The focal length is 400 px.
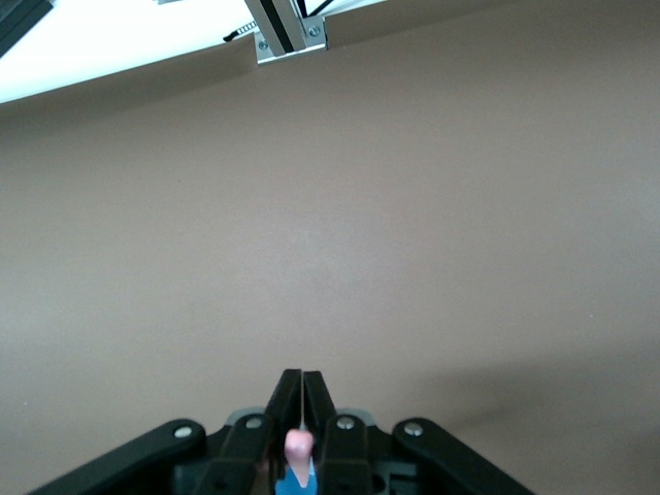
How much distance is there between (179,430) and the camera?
0.366ft

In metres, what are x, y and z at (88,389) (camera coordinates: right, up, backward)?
(-0.274, -0.157, -0.443)

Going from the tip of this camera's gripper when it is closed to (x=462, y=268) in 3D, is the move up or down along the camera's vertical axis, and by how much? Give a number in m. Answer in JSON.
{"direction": "up", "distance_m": 0.041}

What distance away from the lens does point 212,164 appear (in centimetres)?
45.0

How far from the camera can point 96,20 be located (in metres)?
0.51

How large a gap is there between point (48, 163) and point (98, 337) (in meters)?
0.23

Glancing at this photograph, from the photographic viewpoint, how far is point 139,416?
427 mm

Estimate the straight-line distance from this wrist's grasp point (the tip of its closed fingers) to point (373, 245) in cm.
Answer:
25.3

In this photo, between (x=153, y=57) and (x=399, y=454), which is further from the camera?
(x=153, y=57)

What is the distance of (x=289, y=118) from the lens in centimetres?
44.0

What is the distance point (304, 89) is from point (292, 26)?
6.3 centimetres

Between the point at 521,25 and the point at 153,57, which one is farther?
the point at 153,57

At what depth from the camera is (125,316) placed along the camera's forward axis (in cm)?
44.6

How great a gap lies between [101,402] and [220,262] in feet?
0.67

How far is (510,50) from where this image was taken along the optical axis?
0.40 m

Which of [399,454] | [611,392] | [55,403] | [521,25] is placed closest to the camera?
[399,454]

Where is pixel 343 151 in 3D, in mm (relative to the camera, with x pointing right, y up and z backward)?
(12, 104, -423)

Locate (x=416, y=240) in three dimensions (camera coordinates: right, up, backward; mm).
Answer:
(83, 8, -396)

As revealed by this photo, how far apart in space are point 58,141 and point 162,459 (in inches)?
20.93

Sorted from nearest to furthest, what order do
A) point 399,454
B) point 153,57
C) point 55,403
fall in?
1. point 399,454
2. point 55,403
3. point 153,57

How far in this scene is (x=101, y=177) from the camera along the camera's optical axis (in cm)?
47.7

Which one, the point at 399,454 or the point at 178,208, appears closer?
the point at 399,454

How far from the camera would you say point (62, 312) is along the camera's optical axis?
1.517 ft

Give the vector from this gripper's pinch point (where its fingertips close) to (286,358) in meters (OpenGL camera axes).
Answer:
(-0.036, -0.051, -0.242)

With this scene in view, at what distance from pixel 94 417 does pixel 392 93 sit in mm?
480

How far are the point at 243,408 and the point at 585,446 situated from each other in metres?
0.32

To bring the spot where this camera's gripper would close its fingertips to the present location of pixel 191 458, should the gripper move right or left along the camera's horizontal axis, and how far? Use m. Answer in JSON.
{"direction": "left", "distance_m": 0.028}
